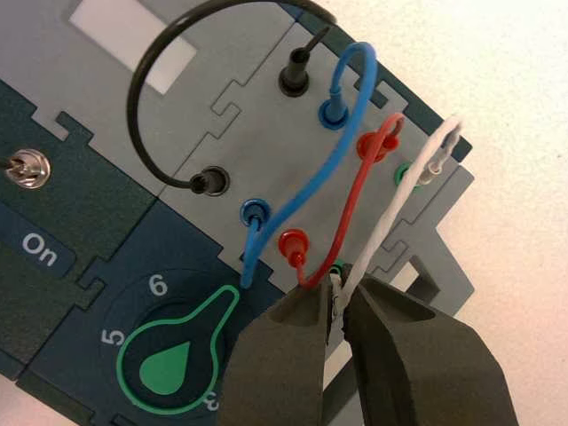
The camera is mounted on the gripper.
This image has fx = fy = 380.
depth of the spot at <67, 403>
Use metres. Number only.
0.181
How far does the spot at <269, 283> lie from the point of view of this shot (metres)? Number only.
0.176
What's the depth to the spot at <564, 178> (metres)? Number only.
0.257
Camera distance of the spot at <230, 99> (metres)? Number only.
0.167
